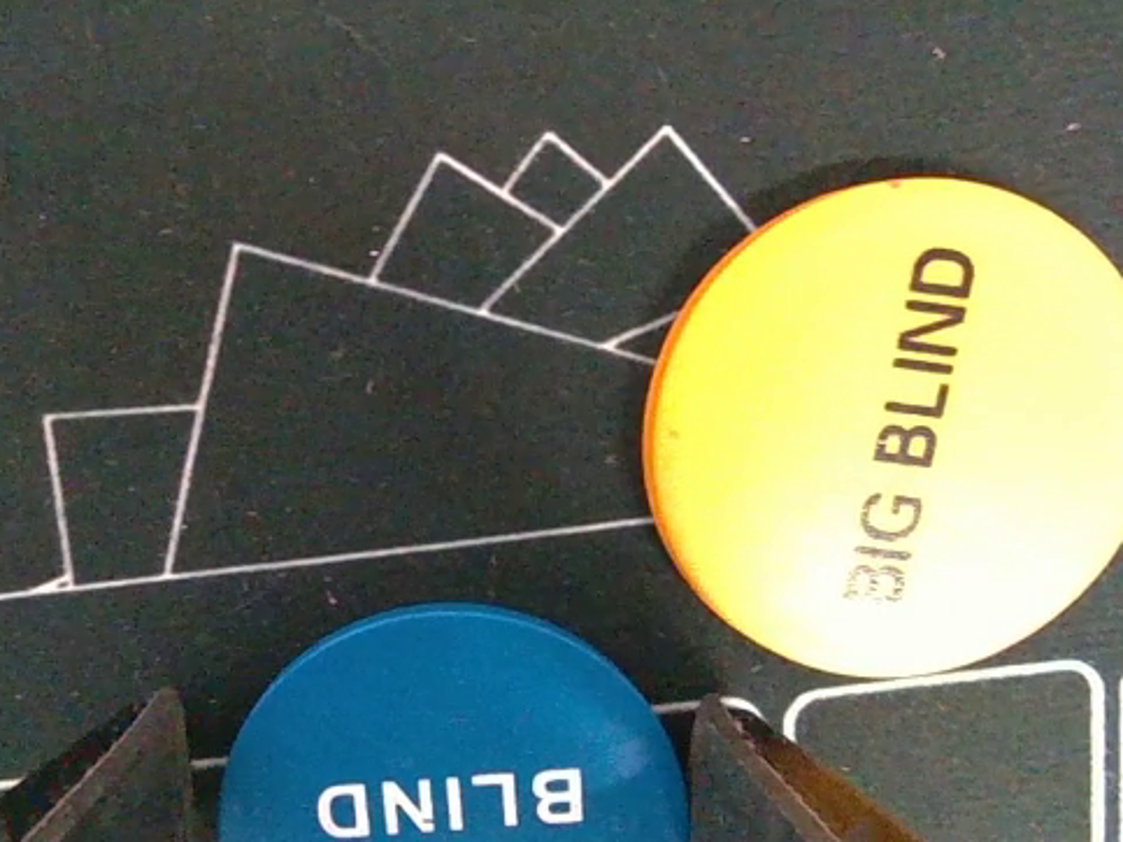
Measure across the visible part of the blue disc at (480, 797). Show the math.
Physical size ≈ 4.6 cm
Edge pixels: (224, 797), (687, 797)
Size in the image = 687 - 224 = 463 px
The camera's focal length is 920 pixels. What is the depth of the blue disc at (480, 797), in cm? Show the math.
Depth = focal length · physical size / size in the image = 920 · 4.6 / 463 = 9.1 cm
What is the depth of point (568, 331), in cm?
8.9
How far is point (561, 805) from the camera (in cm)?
9.0
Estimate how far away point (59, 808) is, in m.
0.07
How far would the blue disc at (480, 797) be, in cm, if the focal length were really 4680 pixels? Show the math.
Depth = focal length · physical size / size in the image = 4680 · 4.6 / 463 = 46.5 cm
